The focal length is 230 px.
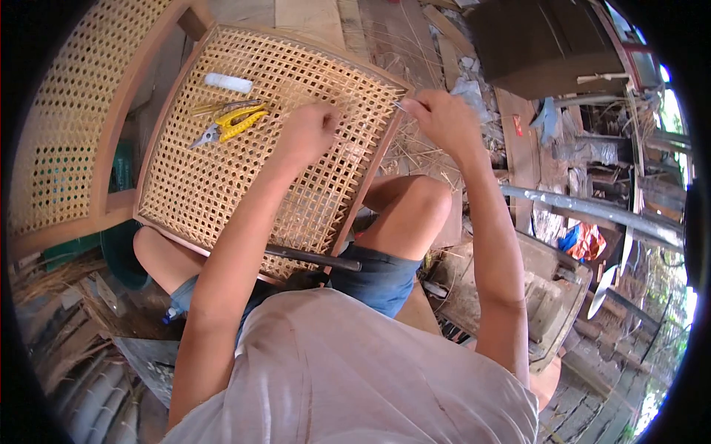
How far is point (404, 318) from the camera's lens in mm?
999

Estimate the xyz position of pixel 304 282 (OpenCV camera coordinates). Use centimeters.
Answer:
(-10.3, 9.4, 44.4)

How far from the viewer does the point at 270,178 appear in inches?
10.30

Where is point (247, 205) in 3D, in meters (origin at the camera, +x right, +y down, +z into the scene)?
(-0.134, -0.037, 0.257)

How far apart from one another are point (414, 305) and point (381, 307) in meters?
0.621

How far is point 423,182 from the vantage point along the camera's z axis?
0.435 metres

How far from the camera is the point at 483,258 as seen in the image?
11.05 inches

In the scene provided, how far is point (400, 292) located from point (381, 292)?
2.29 inches

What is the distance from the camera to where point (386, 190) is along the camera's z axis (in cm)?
54.3

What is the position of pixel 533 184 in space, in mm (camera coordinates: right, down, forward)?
(1166, -342, 1134)

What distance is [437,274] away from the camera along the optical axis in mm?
1233

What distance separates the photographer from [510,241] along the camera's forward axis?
10.00 inches

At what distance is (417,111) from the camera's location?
10.97 inches

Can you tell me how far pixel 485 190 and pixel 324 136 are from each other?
226 millimetres

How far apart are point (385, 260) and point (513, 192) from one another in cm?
85.5

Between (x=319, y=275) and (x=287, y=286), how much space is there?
6.9 centimetres

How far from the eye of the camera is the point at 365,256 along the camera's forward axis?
0.471 metres
